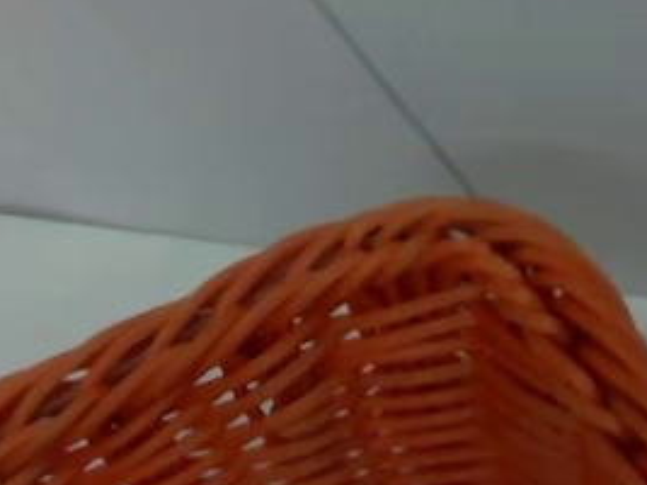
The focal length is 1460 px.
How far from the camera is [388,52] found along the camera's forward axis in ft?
0.951

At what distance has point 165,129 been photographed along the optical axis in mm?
377

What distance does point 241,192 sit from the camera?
392mm

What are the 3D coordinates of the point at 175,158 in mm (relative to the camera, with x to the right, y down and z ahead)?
(-38, -22, 390)

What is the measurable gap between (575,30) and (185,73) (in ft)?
0.381

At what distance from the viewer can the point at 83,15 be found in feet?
1.108

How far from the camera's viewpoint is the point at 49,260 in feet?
1.546

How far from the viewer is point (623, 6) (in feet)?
0.792

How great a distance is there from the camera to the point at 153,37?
1.090 ft

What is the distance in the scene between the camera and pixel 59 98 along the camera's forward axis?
38.9 cm

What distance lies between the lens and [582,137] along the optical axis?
286mm

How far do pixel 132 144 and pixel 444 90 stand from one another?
12.6 centimetres

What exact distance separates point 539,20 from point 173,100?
0.126 m

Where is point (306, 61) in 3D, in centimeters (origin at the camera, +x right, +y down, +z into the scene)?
(-0.4, -3.8, 31.1)

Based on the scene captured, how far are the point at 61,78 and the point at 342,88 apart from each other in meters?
0.094

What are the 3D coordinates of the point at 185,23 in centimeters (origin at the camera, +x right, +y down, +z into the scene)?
(-2.9, -4.7, 31.9)
